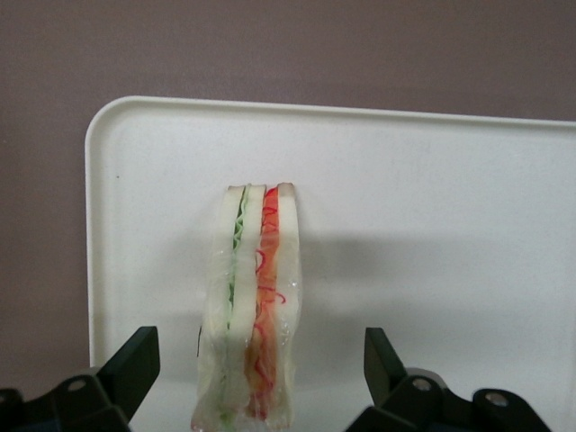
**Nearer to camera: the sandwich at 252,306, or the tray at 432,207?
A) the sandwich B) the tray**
A)

